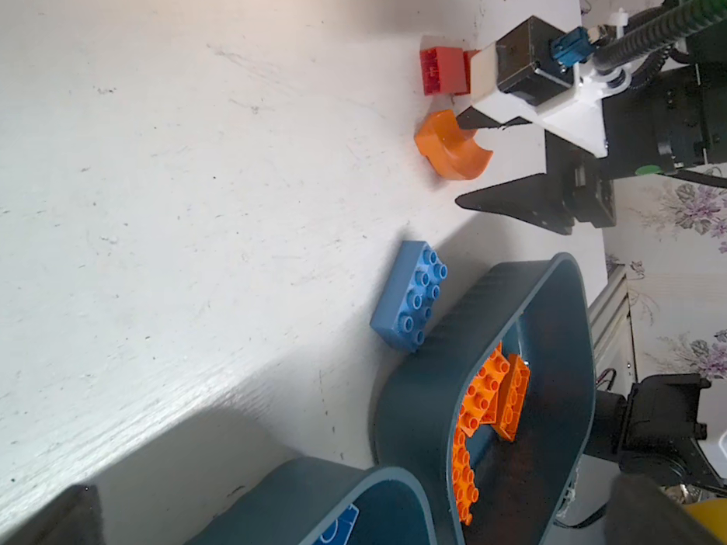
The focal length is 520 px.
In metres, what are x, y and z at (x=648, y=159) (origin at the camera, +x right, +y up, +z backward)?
(0.166, 0.063, -0.301)

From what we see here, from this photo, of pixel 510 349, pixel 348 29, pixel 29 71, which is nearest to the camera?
pixel 29 71

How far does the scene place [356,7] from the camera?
31.9cm

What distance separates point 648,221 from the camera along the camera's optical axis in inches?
30.49

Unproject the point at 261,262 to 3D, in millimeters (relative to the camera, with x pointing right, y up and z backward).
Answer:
(-54, 6, -275)

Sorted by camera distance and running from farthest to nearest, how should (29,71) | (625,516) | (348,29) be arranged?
(348,29) > (29,71) > (625,516)

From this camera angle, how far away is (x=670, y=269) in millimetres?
781

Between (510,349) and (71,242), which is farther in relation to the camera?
(510,349)

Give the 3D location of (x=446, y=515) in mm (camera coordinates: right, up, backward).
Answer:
(46, -125, -308)

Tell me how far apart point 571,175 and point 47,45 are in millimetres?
276

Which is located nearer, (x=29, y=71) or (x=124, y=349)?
(x=29, y=71)

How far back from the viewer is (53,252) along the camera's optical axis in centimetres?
19.9

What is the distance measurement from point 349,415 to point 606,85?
0.767 ft

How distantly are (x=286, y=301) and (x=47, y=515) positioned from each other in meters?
0.207

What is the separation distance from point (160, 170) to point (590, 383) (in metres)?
0.420

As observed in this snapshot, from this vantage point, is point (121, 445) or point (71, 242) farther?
point (121, 445)

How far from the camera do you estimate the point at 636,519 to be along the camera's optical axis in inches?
3.60

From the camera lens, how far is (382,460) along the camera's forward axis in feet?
1.135

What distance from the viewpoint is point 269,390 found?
285 mm

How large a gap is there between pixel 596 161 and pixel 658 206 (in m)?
0.531

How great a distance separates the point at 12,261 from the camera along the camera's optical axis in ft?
0.622

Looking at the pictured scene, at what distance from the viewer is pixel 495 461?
0.466m

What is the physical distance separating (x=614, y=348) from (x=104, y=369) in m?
0.728
